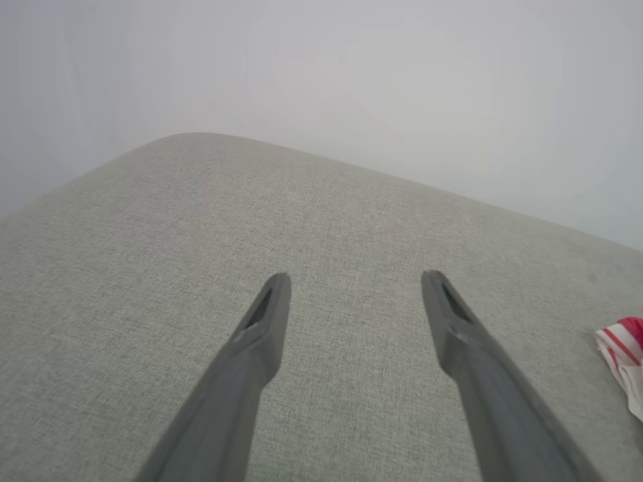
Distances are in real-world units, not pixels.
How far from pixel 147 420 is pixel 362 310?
14.0 centimetres

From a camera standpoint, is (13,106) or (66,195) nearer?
(66,195)

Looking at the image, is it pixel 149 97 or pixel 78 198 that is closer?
pixel 78 198

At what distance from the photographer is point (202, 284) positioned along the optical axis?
0.247m

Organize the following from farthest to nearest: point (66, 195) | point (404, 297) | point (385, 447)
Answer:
1. point (66, 195)
2. point (404, 297)
3. point (385, 447)

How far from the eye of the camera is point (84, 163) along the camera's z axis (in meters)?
0.796

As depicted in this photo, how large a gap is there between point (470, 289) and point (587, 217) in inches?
20.17

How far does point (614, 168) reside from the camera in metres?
0.528

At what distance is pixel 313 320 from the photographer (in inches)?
9.14

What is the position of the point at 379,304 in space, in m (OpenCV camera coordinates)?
(0.044, 0.048, 0.248)

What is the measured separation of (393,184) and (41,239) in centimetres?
35.6

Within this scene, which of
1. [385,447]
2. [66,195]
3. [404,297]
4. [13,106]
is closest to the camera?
[385,447]

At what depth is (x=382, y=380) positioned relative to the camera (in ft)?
0.670

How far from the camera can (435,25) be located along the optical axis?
47.6cm

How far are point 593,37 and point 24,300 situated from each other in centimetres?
71.5

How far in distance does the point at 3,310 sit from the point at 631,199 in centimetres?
85.6

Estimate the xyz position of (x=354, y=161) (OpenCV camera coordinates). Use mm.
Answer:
(64, -153, 629)

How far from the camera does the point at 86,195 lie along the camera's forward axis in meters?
0.333

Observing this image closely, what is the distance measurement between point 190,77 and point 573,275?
670 mm

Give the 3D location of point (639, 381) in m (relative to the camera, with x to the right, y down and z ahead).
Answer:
(0.221, 0.099, 0.203)

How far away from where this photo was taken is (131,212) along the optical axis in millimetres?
311

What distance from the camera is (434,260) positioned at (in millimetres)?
297

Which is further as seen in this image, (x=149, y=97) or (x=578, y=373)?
(x=149, y=97)
